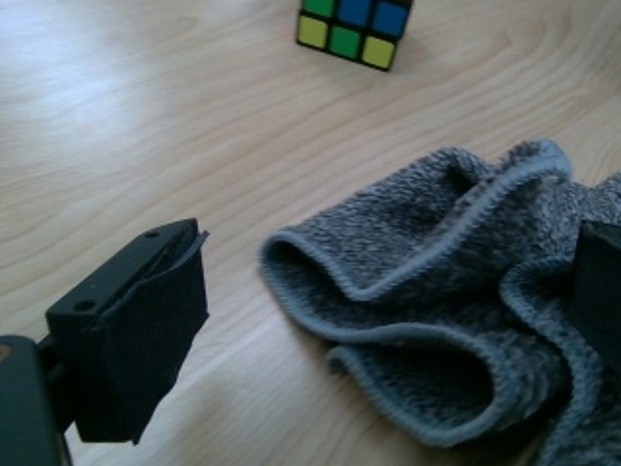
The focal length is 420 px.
The range from the camera to the cloth at <437, 292> is 0.113 m.
Of the point at <375, 204> and the point at <367, 113>, the camera is farther from the point at <367, 113>.
Relative to the camera, the point at <610, 51> sits at a depth of 0.289 m.
